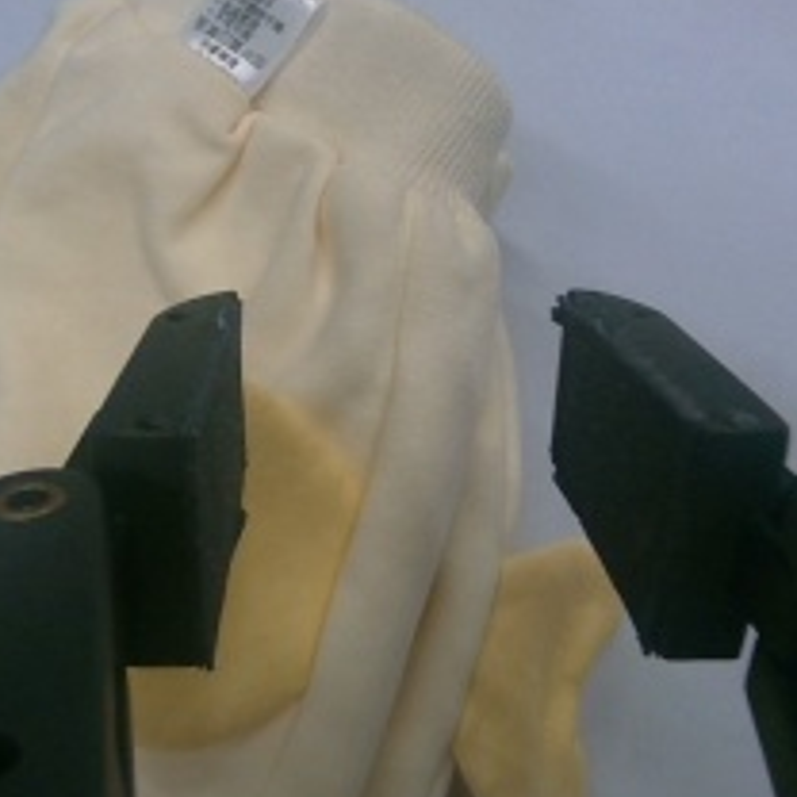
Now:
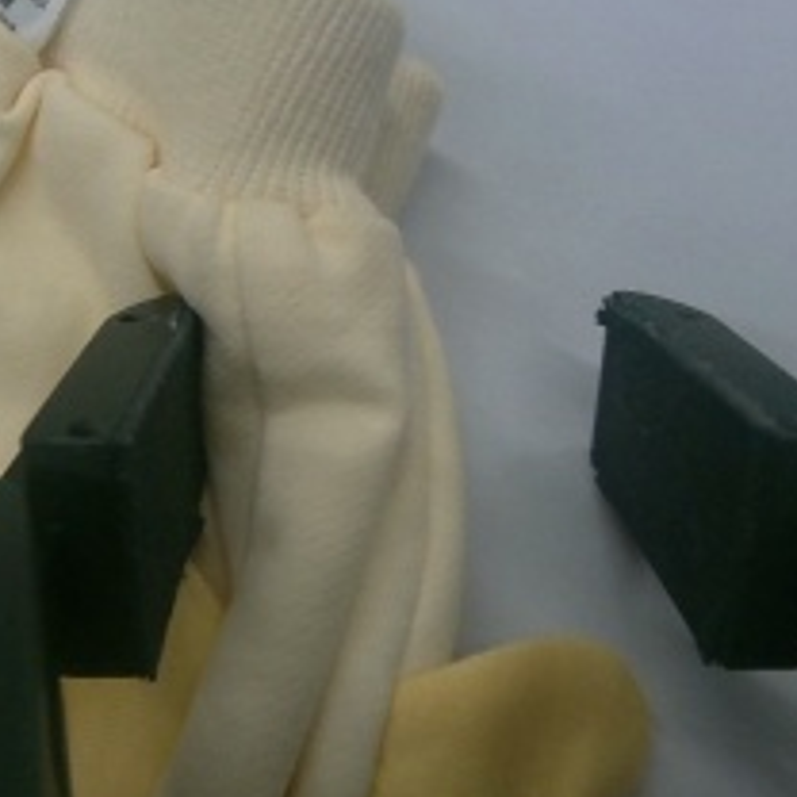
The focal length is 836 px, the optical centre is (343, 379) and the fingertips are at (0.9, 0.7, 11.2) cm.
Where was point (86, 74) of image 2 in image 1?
[288, 114]
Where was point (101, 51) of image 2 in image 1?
[302, 99]
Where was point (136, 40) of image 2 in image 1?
[330, 92]
